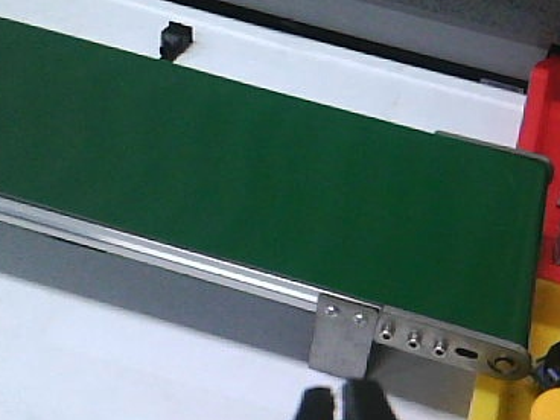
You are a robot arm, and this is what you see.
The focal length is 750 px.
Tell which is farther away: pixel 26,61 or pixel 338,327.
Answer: Pixel 26,61
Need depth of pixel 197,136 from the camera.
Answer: Around 46.8 cm
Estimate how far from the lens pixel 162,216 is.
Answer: Around 41.9 cm
